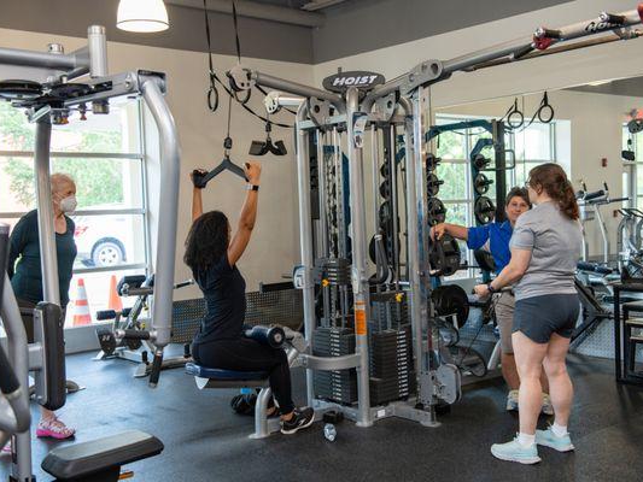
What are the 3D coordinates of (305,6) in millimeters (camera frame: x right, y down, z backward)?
(-185, -2761, -8584)

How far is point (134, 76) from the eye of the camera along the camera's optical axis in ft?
7.16

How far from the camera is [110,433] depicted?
437 cm

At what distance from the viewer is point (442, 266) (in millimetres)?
4673

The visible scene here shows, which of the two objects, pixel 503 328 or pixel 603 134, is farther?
pixel 603 134

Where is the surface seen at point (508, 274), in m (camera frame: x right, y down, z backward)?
(0.92, 0.16, -3.59)

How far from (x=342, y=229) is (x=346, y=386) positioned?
0.98 meters

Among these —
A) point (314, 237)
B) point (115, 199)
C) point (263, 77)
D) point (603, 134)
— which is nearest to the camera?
point (263, 77)

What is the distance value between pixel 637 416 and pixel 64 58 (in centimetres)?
381

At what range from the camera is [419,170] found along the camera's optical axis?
4.28 meters

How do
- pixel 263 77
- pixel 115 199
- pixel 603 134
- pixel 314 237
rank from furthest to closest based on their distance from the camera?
1. pixel 115 199
2. pixel 603 134
3. pixel 314 237
4. pixel 263 77

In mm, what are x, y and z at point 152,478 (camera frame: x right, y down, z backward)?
(-835, 1178, -3601)

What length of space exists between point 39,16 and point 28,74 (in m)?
4.95

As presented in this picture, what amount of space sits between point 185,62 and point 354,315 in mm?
4267

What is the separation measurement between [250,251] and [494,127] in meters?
3.08

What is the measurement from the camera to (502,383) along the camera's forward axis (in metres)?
5.31

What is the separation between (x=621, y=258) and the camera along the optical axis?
5968 mm

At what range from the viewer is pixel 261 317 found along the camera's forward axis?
26.1 ft

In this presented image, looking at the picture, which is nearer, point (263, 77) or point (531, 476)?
point (531, 476)

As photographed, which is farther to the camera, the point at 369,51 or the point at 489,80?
the point at 369,51

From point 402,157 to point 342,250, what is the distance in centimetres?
204

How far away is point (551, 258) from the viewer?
357 centimetres

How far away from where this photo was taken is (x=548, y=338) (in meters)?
3.59
